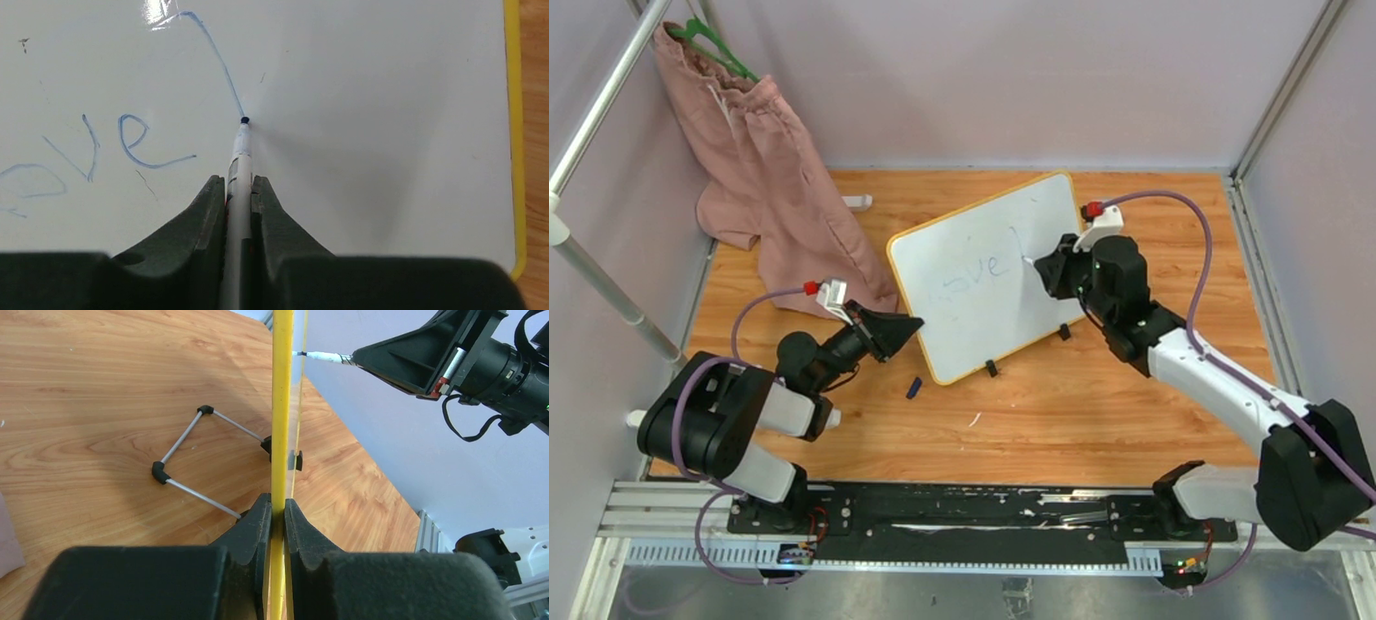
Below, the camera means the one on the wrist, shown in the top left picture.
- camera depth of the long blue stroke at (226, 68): 6.7 inches
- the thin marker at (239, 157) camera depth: 6.1 inches
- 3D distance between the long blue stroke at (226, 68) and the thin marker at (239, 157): 1.7 inches
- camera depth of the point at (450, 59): 6.5 inches
